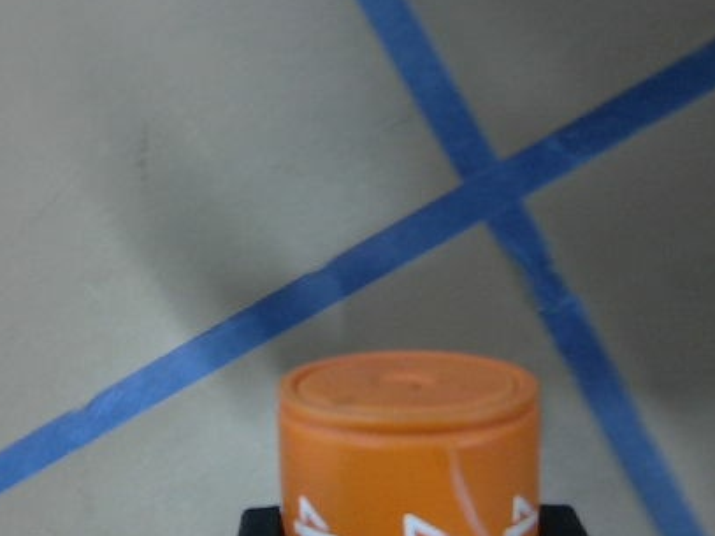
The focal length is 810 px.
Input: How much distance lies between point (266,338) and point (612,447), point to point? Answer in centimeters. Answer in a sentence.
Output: The Euclidean distance from point (266,338) to point (612,447) measures 9 centimeters.
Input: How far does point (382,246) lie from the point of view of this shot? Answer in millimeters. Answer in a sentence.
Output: From the viewpoint of this photo, point (382,246) is 201 millimeters away.
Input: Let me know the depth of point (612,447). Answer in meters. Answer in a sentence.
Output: The camera is separated from point (612,447) by 0.20 meters.
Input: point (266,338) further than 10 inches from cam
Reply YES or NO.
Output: NO
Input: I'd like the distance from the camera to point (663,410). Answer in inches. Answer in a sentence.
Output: The estimated depth of point (663,410) from the camera is 8 inches.
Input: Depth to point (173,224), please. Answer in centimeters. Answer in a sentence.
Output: Point (173,224) is at a depth of 21 centimeters.
